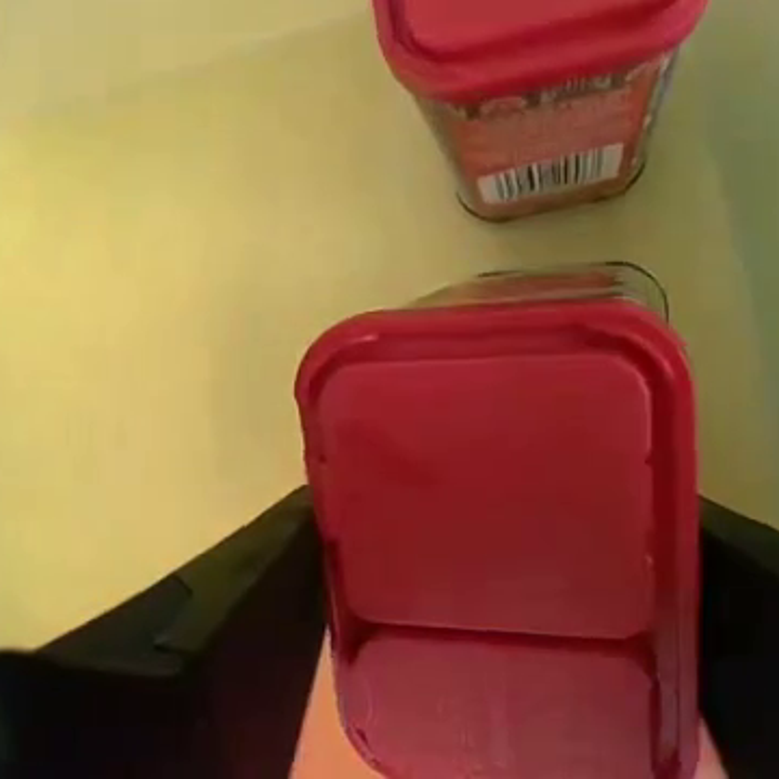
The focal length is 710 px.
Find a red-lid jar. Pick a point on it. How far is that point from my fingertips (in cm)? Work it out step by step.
Where the fingertips would meet: at (494, 512), depth ≈ 10.9 cm
Red-lid jar: at (496, 399), depth ≈ 7.5 cm
Ahead = object depth - fingertip depth = 7.5 - 10.9 = -3.4 cm
Right of the fingertips ≈ -0.3 cm
Down from the fingertips ≈ -1.8 cm
Total distance = sqrt(ahead^2 + right^2 + down^2) = sqrt((-3.4)^2 + (-0.3)^2 + (-1.8)^2) = 3.9 cm
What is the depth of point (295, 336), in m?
0.191
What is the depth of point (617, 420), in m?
0.072
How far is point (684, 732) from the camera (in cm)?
8.1
